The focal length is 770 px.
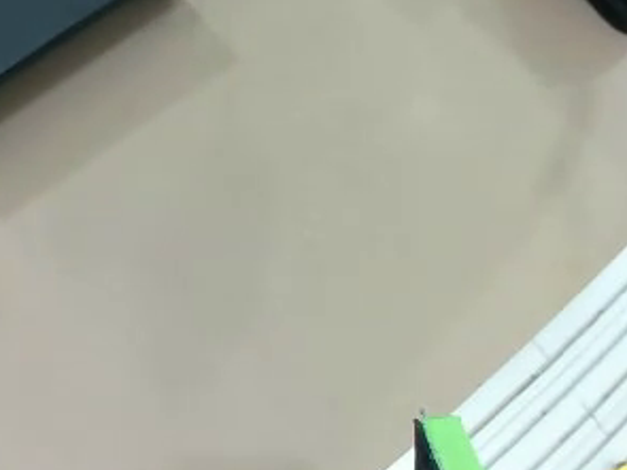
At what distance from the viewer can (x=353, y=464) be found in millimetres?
499

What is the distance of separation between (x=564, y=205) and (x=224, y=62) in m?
0.280

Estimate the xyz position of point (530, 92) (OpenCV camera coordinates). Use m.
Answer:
(0.174, -0.112, 0.594)

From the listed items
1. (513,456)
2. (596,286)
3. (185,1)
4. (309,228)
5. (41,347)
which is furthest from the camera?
(596,286)

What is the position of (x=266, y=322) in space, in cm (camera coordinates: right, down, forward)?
(-3.1, 5.9, 52.1)

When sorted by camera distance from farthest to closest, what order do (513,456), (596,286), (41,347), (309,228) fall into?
(596,286) → (513,456) → (309,228) → (41,347)

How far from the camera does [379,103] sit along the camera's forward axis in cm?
57.8

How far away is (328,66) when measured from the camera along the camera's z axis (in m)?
0.583

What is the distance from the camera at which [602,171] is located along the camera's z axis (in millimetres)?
581

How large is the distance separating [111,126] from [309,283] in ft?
0.608

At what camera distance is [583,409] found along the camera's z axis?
0.665 meters

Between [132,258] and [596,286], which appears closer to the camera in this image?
[132,258]

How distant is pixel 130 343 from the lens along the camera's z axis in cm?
50.7

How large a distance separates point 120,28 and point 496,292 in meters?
0.347

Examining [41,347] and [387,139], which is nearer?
[41,347]

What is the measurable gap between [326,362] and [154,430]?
0.124 metres

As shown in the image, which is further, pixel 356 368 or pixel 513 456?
pixel 513 456

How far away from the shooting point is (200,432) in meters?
0.494

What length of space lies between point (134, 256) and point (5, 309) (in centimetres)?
9.9

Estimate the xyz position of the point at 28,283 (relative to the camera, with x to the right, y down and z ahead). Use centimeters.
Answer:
(-19.7, 3.4, 51.1)

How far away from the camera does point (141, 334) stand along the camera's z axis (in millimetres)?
510

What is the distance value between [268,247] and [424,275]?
0.364ft

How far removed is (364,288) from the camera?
1.754 ft
